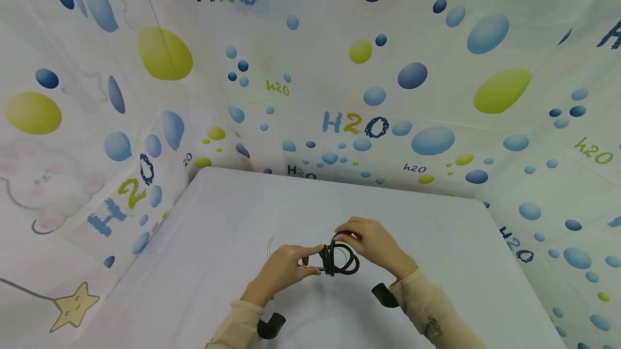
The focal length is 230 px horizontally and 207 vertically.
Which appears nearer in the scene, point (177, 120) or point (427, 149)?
point (177, 120)

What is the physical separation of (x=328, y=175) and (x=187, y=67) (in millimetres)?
574

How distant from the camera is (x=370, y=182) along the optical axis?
0.911m

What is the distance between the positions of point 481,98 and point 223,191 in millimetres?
774

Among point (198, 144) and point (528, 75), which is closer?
point (528, 75)

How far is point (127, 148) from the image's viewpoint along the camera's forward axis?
1.437 ft

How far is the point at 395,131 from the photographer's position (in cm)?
70.7

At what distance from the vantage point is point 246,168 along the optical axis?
2.769ft

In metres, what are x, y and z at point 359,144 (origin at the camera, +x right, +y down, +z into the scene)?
(0.140, -0.108, 0.768)

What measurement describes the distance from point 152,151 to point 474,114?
83.3cm

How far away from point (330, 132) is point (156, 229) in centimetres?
56.6

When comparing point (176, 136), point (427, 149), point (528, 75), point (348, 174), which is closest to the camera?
point (528, 75)

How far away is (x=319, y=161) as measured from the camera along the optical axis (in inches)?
33.32

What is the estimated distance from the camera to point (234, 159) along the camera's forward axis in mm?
827

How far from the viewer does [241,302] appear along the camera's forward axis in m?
0.365

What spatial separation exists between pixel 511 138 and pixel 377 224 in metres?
0.599

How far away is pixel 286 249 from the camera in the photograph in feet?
1.342

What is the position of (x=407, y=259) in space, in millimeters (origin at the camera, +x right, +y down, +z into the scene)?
(141, 150, 364)

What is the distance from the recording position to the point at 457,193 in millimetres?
900

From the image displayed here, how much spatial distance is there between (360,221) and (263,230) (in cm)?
30.9

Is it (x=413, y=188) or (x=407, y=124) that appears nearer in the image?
(x=407, y=124)

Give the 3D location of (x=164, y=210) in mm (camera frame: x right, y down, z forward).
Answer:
(-412, 110, 627)

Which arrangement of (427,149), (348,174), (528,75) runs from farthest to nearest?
(348,174) > (427,149) > (528,75)
